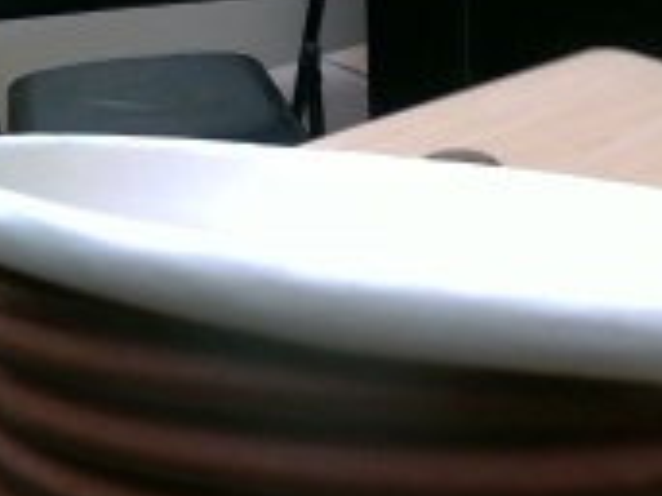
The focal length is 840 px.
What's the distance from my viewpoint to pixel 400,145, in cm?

52.8

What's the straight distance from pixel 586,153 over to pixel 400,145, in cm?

11.4

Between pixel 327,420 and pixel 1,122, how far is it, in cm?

155.3

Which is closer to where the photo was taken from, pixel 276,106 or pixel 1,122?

pixel 276,106

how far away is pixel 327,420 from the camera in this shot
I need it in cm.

4.5

